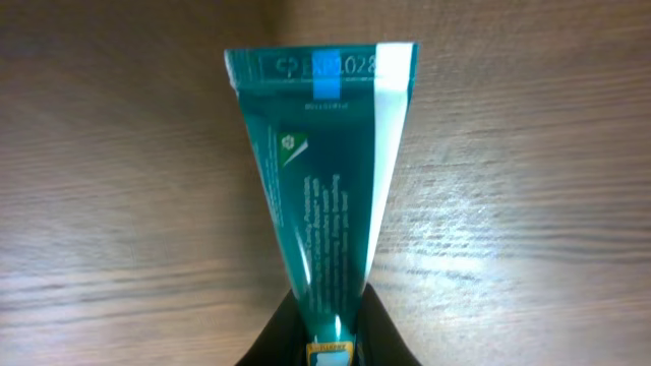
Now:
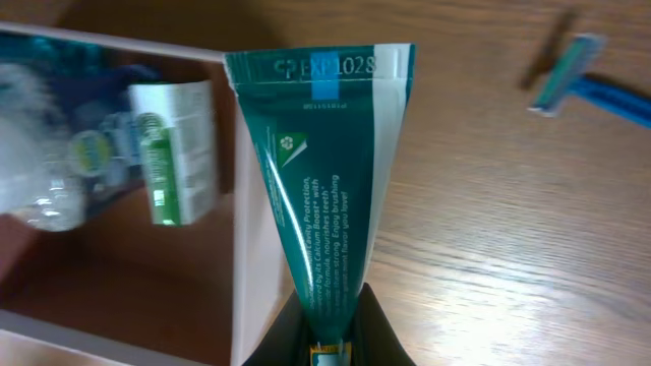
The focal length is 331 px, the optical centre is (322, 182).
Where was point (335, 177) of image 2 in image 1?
moved
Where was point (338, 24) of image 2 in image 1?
out of view
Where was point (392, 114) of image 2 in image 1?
moved
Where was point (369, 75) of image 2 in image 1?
moved
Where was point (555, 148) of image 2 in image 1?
[28, 50]
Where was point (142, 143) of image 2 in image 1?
out of view
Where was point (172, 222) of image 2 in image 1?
out of view
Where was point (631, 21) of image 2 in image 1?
out of view
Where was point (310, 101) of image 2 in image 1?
moved
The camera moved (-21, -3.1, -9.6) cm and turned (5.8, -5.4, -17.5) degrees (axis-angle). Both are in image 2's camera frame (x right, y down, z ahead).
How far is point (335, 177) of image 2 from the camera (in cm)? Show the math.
Same point in image 1: it moved, so can't triangulate
Depth ≈ 6.7 cm
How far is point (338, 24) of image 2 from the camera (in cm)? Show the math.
Same point in image 1: out of view, so can't triangulate
Depth ≈ 20.4 cm
